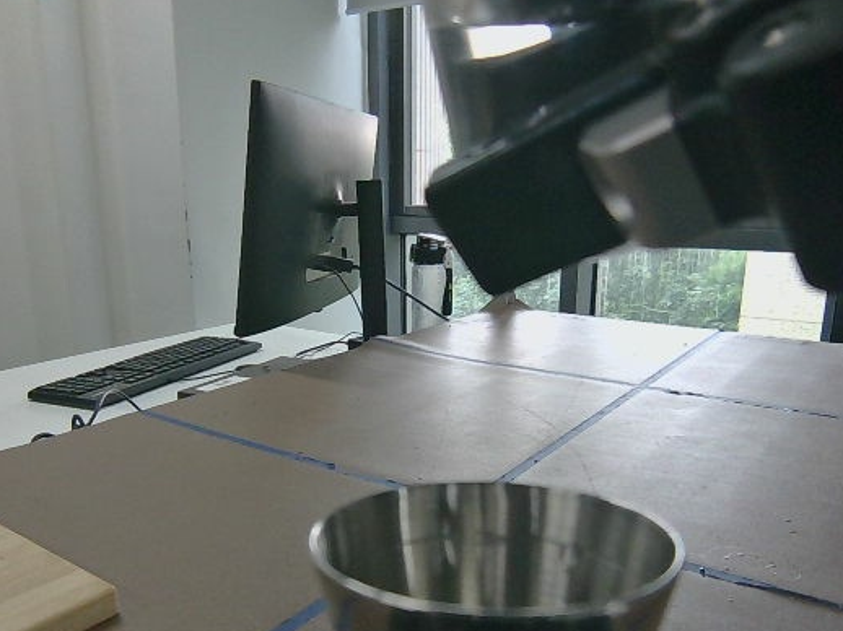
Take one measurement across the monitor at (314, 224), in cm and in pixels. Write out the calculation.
Physical size ≈ 31.0 cm
Opposite edges: (308, 314), (323, 101)
Apparent size = sqrt((323 - 308)^2 + (314 - 101)^2) = 214 px
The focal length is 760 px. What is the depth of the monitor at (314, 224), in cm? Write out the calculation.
Depth = focal length * physical size / apparent size = 760 * 31.0 / 214 = 110.1 cm
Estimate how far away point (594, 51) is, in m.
0.110
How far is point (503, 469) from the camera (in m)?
0.641
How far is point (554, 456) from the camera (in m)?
0.671
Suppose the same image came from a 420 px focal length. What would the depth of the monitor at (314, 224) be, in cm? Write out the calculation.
Depth = focal length * physical size / apparent size = 420 * 31.0 / 214 = 60.8 cm
